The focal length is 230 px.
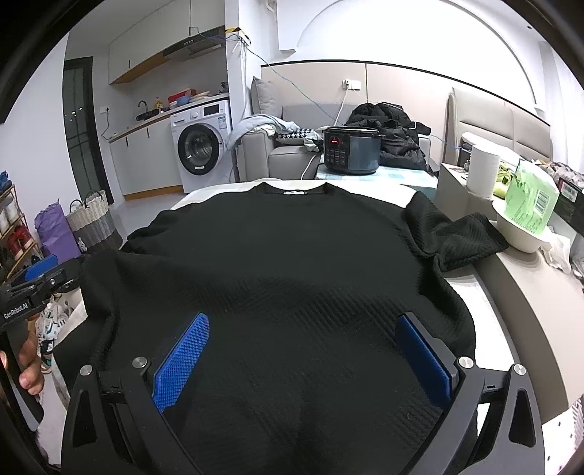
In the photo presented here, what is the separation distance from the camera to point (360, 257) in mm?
317

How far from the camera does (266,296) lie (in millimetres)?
251

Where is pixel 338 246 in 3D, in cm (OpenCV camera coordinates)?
(5.8, -0.6, 34.3)

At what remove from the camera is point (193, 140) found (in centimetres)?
184.9

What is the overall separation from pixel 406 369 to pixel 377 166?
1.021 meters

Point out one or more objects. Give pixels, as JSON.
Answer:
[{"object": "green packet", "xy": [526, 219]}]

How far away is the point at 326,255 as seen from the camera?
0.326 meters

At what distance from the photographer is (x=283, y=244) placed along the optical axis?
362mm

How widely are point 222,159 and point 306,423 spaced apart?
2.142m

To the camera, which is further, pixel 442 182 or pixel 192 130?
pixel 192 130

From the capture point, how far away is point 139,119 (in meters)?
1.846

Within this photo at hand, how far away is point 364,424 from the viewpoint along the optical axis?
145 millimetres

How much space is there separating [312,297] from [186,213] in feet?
1.238

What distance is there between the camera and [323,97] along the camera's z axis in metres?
2.062

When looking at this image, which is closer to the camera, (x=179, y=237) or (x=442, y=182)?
(x=179, y=237)

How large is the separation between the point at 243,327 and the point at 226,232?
0.710 ft

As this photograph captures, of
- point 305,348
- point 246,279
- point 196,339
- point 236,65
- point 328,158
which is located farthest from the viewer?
point 236,65

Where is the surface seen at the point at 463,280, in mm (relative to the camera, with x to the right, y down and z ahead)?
(253, 47, 279)
